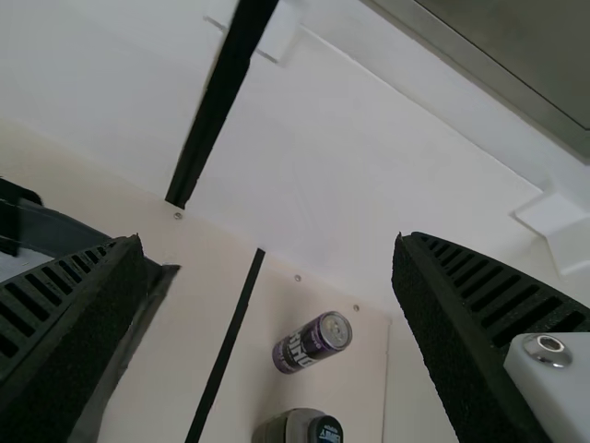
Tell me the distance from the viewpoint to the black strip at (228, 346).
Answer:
577 millimetres
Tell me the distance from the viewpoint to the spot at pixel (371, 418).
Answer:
630 millimetres
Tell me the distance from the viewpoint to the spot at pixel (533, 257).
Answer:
534 millimetres
